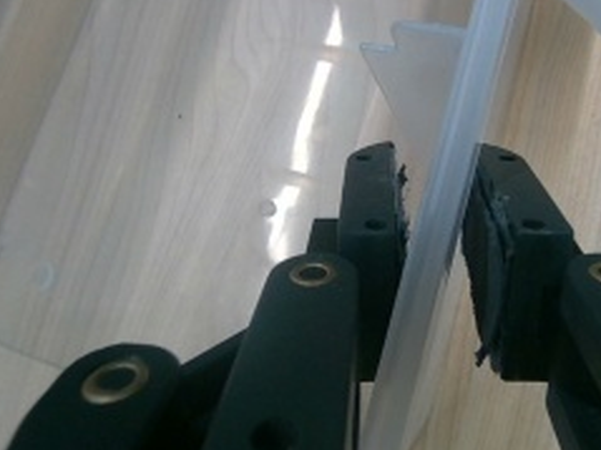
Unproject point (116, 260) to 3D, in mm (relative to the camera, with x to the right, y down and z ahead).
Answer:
(-64, 12, 208)

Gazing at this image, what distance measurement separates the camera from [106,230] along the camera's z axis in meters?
0.21

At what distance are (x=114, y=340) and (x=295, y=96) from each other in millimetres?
105

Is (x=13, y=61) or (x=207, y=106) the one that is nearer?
(x=207, y=106)

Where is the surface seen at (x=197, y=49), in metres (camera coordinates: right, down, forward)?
(-0.038, -0.068, 0.215)

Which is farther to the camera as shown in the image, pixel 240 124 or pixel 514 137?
pixel 240 124

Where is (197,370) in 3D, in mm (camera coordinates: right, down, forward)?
(-12, 18, 70)

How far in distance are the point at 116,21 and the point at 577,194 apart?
189 millimetres

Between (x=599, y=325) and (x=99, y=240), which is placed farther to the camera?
(x=99, y=240)

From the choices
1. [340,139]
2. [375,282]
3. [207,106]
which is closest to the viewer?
[375,282]

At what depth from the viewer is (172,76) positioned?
21.6cm

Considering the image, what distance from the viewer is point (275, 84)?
201 millimetres

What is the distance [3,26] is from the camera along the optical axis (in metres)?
0.25

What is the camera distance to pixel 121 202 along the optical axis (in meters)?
0.21

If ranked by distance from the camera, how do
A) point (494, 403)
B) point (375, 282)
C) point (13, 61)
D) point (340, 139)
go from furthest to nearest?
point (13, 61) → point (340, 139) → point (494, 403) → point (375, 282)

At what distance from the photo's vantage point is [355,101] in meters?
0.19

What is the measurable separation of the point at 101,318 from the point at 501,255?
0.16 meters

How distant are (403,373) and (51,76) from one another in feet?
0.68

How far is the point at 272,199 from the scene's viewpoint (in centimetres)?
19.2

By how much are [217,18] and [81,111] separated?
0.06m

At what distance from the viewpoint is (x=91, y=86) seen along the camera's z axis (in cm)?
22.8

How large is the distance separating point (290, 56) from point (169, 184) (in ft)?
0.21

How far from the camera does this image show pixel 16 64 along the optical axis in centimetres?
24.4
